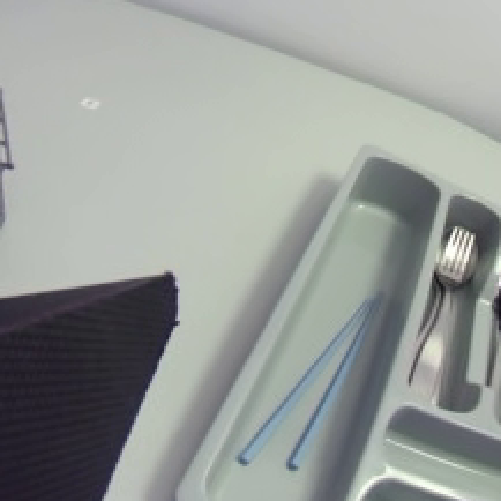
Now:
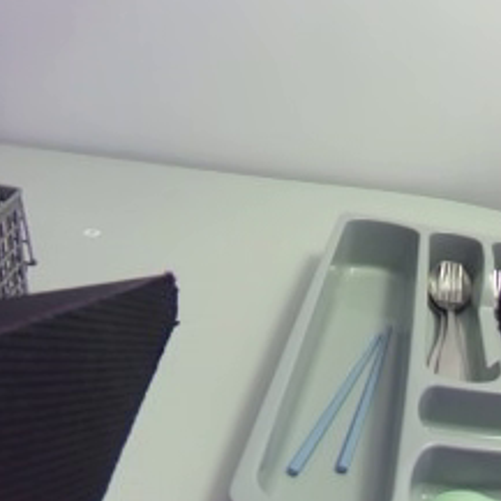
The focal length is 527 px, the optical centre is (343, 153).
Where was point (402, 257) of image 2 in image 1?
[417, 208]
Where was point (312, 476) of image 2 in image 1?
[262, 468]
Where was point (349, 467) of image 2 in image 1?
[301, 467]
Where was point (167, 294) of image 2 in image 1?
on the gripper
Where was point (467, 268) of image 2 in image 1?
[478, 242]
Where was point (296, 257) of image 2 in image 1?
[305, 174]
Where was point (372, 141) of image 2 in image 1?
[417, 49]
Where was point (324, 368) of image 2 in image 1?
[302, 333]
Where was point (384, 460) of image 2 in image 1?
[337, 465]
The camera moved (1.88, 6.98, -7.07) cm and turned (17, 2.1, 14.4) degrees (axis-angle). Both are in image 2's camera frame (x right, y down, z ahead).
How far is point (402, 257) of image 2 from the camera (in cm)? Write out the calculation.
Same point in image 1: (417, 208)
Lens distortion: small
Corrected for the turn = (417, 208) rotated by (-17, -2.1, -14.4) degrees = (435, 354)
Disparity in y = 354 - 257 = 97 px
Pixels from centre = 354 - 153 = 201 px
Depth = (focal length · move down - pixels from centre · move ahead) / disparity = (527 · 6.98 - 201 · (-7.07)) / 97 = (3678.46 - (-1421.07)) / 97 = 5099.53 / 97 = 52.6 cm
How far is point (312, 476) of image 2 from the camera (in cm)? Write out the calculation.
Same point in image 1: (262, 468)
Lens distortion: too large to triangulate
Depth by eye ≈ 27.2 cm
